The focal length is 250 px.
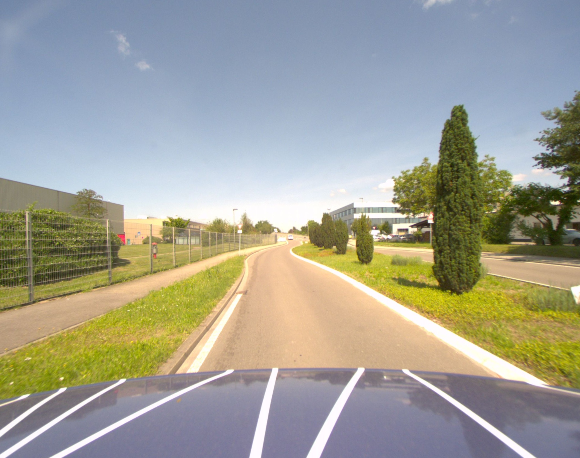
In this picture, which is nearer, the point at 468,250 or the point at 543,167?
the point at 468,250

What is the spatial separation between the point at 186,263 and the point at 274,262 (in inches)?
229

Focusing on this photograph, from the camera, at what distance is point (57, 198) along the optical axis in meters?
50.7

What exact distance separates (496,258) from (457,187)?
13.4m

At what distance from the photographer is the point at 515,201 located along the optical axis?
2172 centimetres

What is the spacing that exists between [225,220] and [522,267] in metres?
41.7

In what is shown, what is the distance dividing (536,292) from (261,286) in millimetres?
7773

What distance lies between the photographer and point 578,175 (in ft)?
52.2

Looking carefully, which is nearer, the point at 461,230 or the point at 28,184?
the point at 461,230

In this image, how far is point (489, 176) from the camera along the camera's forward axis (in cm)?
2799

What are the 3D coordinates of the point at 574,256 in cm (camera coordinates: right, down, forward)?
(1408, 142, 1347)

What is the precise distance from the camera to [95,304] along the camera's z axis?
19.3 feet

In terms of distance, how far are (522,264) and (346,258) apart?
8798mm

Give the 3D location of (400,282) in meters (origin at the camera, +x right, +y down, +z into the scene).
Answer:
(3.75, 1.87, 8.89)

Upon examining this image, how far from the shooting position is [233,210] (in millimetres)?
30935

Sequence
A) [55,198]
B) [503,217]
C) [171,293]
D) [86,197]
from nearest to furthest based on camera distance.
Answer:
[171,293] < [503,217] < [55,198] < [86,197]

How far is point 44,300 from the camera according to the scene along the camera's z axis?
6081 mm

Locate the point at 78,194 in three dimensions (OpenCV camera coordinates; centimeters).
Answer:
(-4536, -722, 5195)

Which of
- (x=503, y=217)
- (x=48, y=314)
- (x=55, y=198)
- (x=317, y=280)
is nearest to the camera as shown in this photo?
(x=48, y=314)

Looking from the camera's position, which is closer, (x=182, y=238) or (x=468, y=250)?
(x=468, y=250)

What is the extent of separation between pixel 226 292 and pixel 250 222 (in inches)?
2431

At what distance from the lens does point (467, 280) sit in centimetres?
560

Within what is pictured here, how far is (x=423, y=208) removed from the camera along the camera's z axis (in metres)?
34.5
